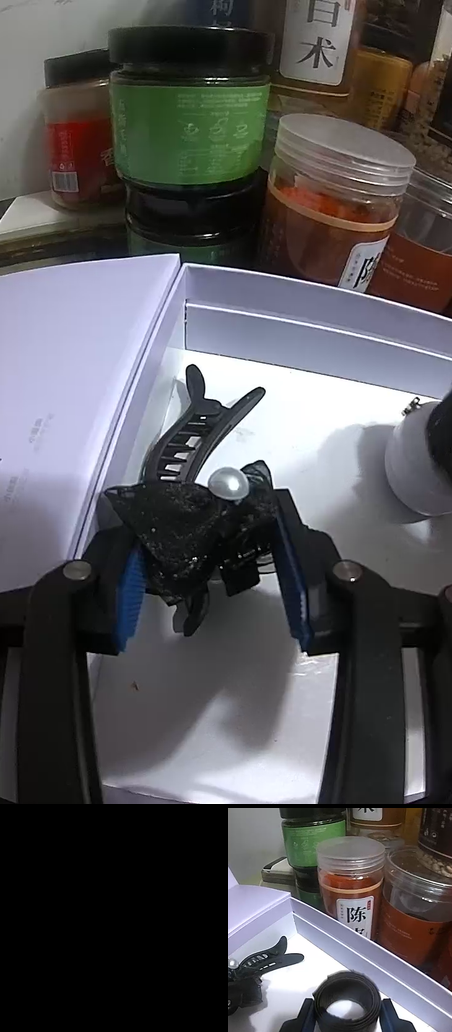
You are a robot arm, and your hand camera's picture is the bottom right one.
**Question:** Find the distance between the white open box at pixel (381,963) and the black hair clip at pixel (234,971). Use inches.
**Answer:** 5.0

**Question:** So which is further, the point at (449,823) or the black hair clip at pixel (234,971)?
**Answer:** black hair clip at pixel (234,971)

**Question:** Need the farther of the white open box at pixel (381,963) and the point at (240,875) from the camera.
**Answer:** point at (240,875)

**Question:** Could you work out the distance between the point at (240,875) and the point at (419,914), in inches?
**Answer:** 18.9

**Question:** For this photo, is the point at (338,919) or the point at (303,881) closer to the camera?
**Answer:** point at (338,919)

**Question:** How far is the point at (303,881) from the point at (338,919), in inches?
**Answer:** 3.0

